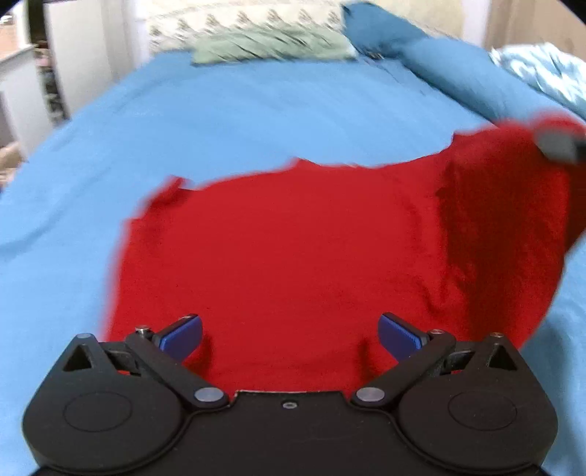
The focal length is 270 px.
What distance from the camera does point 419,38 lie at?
2.995 ft

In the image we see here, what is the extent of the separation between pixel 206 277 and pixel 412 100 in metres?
0.678

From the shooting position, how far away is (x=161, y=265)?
8.49 inches

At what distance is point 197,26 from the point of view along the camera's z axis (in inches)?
38.44

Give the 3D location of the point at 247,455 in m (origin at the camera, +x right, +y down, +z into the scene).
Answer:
(-0.009, 0.040, 0.041)

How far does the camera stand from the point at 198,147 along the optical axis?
0.360 metres

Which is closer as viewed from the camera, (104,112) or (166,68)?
(104,112)

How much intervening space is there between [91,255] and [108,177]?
0.151 metres

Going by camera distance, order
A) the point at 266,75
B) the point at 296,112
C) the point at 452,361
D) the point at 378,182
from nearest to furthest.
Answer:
1. the point at 452,361
2. the point at 378,182
3. the point at 296,112
4. the point at 266,75

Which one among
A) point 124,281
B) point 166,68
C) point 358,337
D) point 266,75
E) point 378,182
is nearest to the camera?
point 358,337

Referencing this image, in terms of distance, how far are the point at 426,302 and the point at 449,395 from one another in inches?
6.41

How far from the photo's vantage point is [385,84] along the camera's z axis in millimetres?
667

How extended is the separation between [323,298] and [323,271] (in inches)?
1.05

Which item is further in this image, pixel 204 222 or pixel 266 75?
pixel 266 75

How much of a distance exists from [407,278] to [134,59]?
1.765m

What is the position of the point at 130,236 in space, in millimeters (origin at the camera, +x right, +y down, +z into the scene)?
(-161, -14, 236)

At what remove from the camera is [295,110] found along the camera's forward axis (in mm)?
469

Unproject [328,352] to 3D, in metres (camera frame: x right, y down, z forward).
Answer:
(0.025, 0.069, 0.171)

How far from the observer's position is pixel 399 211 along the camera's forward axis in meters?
0.272

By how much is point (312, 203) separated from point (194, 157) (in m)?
0.186

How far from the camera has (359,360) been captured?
0.549ft

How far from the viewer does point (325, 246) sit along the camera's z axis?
237 millimetres

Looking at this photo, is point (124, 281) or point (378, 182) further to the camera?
point (378, 182)
